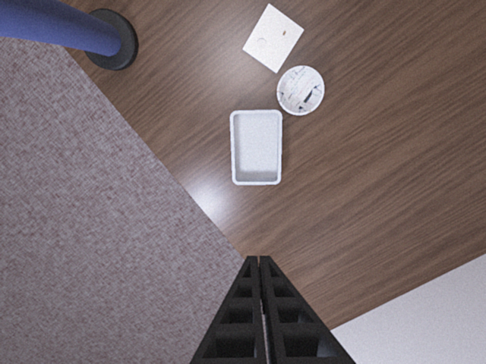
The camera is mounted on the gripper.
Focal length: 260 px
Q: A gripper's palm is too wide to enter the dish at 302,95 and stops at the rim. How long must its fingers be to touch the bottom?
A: 2 cm.
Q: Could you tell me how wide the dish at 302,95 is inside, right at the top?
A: 7 cm.
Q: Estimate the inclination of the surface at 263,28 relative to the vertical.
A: 90°.
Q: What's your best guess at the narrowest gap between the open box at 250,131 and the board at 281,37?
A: 6 cm.
